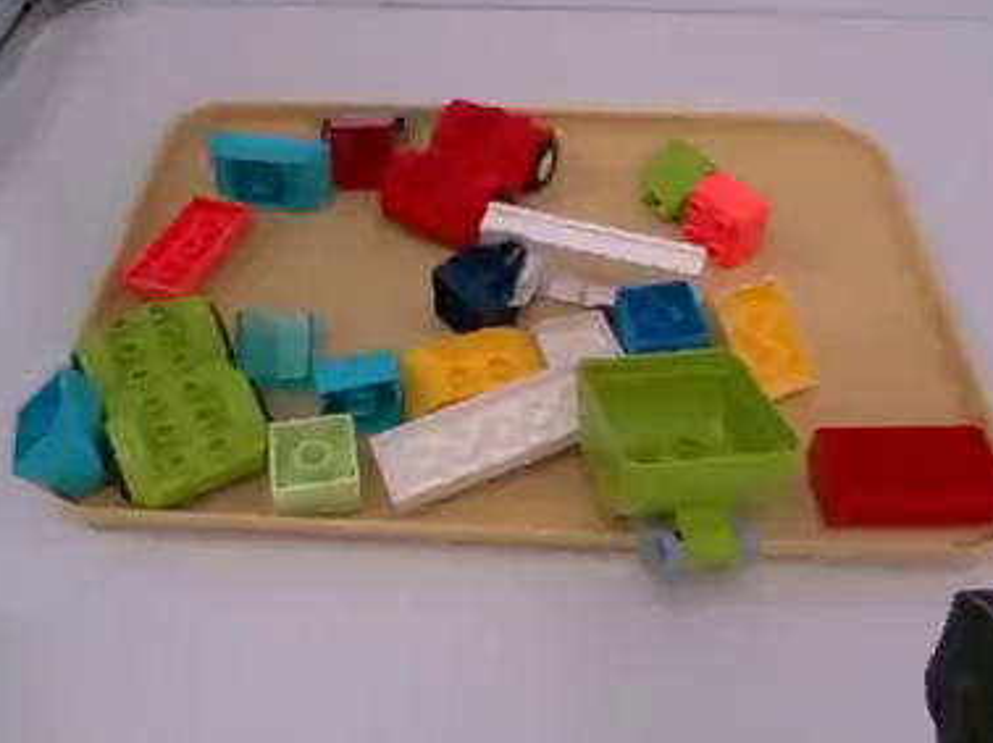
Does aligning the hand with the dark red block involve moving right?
Yes.
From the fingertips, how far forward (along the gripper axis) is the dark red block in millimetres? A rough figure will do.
Approximately 239 mm.
